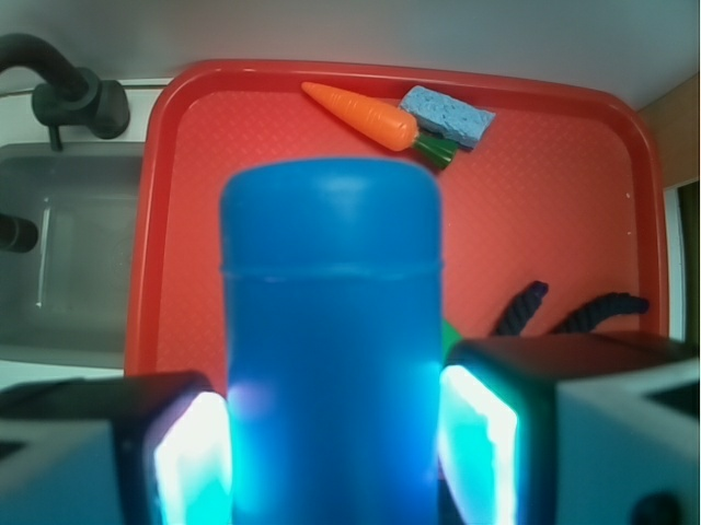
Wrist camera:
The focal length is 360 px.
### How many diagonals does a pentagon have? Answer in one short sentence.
A pentagon has five diagonals.

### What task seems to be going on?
A gripper seems to be holding a blue cylindrical object over a tray.

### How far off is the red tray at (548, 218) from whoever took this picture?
0.267 m.

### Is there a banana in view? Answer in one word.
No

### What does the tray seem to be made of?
Textured plastic

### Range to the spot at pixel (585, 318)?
0.256 m.

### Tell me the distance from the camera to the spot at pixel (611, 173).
0.272 m.

